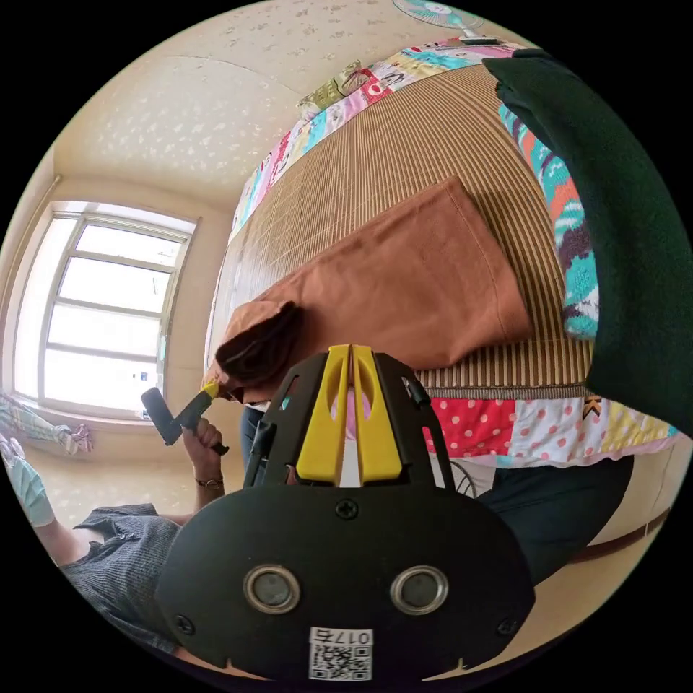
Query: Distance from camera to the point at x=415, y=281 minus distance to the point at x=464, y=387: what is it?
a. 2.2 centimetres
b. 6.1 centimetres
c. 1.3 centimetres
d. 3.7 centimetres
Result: d
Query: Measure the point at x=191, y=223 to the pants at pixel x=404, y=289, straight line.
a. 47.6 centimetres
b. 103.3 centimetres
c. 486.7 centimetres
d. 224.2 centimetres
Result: d
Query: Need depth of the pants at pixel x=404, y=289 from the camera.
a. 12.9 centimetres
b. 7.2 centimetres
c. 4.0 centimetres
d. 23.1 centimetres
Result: d
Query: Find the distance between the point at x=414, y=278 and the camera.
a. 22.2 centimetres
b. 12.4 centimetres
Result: a
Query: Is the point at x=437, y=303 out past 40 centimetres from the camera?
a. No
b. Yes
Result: a
